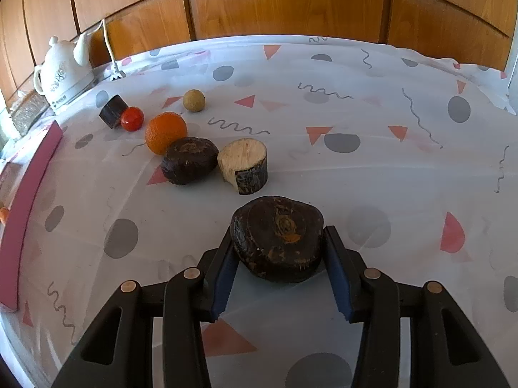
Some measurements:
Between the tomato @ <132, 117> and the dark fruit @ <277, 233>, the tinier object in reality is the tomato.
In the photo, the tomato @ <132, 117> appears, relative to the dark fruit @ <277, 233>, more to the left.
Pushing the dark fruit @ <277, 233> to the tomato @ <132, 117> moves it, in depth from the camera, farther
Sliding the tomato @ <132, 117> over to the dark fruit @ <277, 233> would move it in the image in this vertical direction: down.
